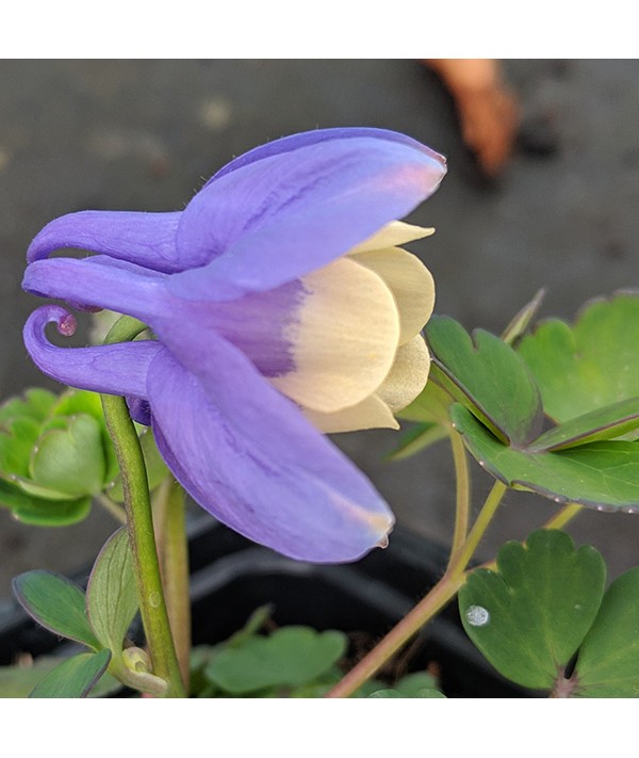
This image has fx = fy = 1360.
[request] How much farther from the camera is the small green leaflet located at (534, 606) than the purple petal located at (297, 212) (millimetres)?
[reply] 38 mm
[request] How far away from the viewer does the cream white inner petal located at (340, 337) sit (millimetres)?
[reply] 118 mm
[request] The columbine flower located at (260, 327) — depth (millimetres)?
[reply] 115 mm
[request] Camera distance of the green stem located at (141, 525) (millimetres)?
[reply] 127 mm
